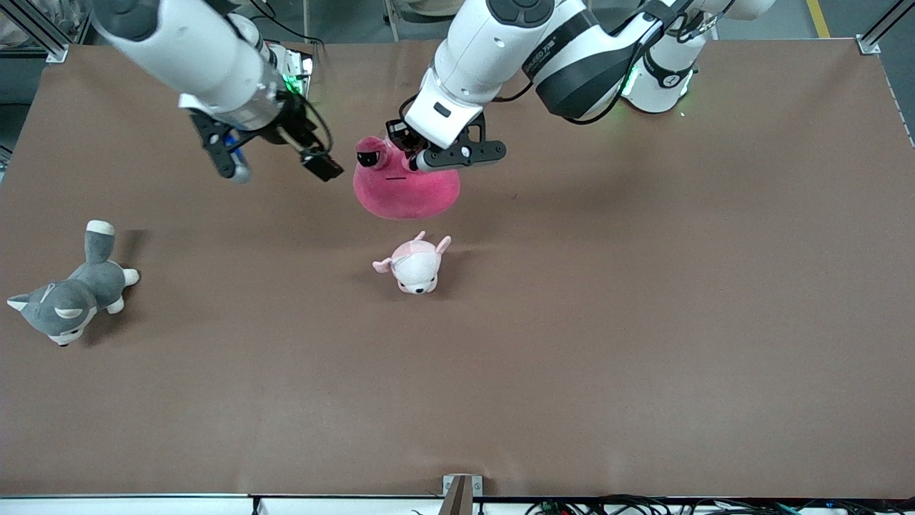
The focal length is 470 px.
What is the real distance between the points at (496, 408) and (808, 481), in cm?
63.9
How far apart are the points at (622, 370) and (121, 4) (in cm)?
101.8
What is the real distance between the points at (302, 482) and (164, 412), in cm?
34.6
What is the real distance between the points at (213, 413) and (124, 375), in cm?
22.6
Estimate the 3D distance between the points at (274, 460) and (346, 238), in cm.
51.6
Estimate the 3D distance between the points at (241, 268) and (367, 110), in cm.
53.6
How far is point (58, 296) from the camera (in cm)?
96.0
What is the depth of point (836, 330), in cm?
105.8
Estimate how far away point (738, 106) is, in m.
1.28
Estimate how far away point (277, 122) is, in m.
0.58
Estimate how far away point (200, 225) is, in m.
1.19
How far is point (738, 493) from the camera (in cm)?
95.1
